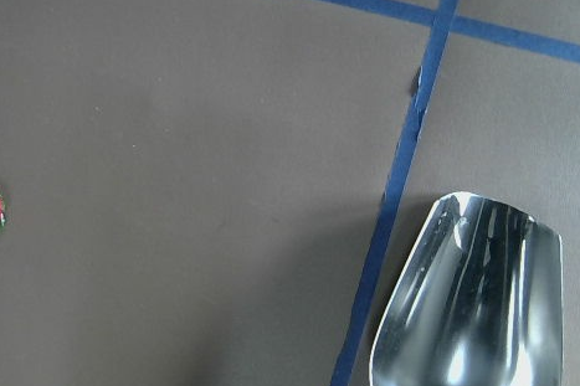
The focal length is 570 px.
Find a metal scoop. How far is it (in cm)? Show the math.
Position in the image: (467, 356)
Edges: (373, 347), (561, 347)
Span in the image = 561 - 373 = 188 px
Real span ≈ 10.0 cm
Depth = focal length × real span / span in the image = 570 × 10.0 / 188 = 30.3 cm
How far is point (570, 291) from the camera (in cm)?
32.8
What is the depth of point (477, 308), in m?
0.31
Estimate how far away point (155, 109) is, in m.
0.35
